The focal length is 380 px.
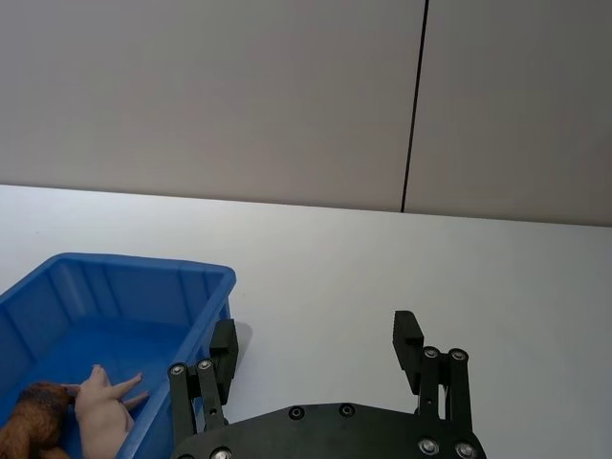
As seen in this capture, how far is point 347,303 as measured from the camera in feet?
1.277

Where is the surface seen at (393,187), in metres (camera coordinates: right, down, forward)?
(0.129, -0.061, 0.547)

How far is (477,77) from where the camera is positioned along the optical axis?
0.452 metres

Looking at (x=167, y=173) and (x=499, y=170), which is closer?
(x=499, y=170)

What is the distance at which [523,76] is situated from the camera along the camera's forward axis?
441 millimetres

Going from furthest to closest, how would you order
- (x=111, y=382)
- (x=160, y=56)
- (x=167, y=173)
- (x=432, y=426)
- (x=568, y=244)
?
(x=167, y=173) > (x=160, y=56) > (x=568, y=244) > (x=111, y=382) > (x=432, y=426)

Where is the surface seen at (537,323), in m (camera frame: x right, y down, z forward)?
(0.224, 0.090, 0.359)

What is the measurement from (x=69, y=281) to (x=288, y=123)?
1.079 feet

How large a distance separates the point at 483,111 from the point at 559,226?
0.621 feet

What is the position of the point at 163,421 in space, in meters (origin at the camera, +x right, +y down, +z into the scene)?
(-0.085, 0.115, 0.225)

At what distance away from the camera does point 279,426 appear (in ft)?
0.367

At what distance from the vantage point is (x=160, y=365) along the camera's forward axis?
32.1 centimetres

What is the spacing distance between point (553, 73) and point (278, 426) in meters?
0.498

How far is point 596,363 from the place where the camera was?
0.318 meters

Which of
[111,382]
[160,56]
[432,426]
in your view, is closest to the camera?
[432,426]

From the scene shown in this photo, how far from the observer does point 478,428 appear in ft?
0.890

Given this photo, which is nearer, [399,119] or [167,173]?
[399,119]

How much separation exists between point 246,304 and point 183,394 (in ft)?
0.828

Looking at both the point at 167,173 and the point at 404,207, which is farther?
the point at 167,173

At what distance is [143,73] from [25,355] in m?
0.384

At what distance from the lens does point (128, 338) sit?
34.7 cm

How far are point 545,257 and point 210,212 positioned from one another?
44.4cm

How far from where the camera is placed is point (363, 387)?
304 millimetres
